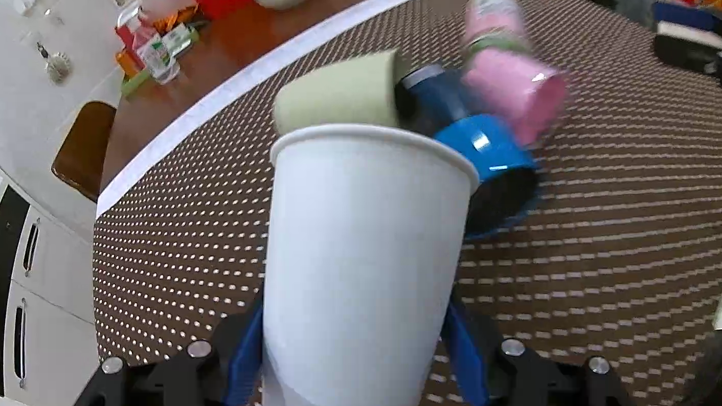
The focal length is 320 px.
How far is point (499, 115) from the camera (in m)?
0.196
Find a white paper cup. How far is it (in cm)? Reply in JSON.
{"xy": [369, 204], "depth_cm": 7.8}
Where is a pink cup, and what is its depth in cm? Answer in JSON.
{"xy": [520, 89], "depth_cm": 17.7}
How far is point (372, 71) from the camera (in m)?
0.199
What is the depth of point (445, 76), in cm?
19.2
